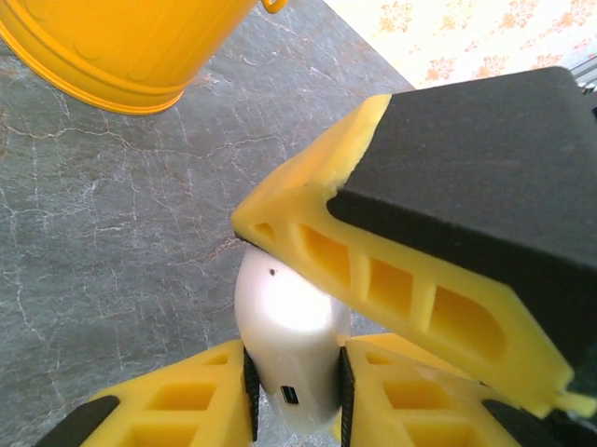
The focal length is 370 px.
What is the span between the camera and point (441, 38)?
0.56 meters

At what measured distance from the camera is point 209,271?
17.3cm

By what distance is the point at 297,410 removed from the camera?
8.6cm

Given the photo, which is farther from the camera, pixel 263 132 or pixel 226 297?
pixel 263 132

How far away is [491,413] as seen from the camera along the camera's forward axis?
5.8cm

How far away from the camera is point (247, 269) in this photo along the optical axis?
0.252ft

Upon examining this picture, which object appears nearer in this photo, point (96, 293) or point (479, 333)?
point (479, 333)

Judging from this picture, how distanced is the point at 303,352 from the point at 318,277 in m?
0.02

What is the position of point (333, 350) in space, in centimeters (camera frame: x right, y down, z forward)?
(0.9, 2.7, 7.9)

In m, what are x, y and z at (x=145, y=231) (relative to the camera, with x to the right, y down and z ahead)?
(-0.064, 0.003, 0.158)

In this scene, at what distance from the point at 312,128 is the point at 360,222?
0.26 meters

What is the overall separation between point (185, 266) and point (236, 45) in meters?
0.18

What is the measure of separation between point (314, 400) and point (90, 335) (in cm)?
8.8

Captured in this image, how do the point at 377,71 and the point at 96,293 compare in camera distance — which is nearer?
the point at 96,293

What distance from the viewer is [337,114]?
1.119 feet

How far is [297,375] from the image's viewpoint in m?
0.08

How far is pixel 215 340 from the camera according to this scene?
162 millimetres
